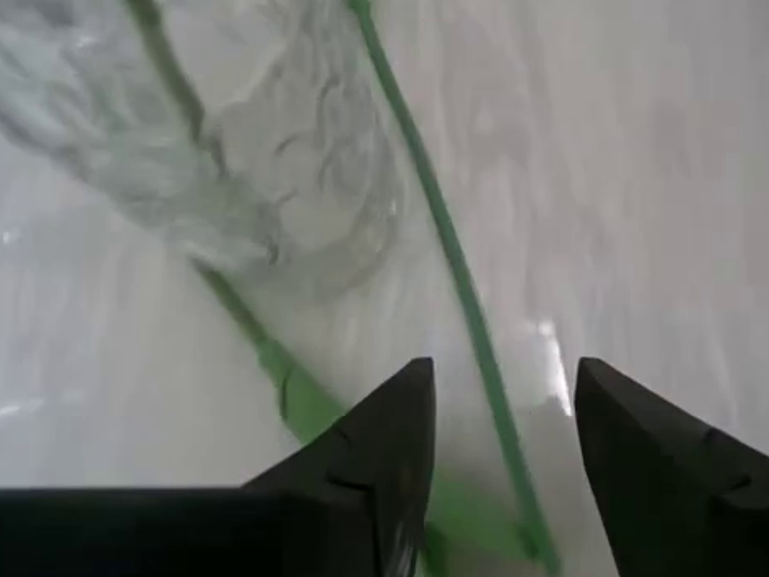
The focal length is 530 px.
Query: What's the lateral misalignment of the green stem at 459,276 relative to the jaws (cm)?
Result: 1.0 cm left, more or less.
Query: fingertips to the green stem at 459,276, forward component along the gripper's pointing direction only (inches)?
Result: Looks like 2.1 in.
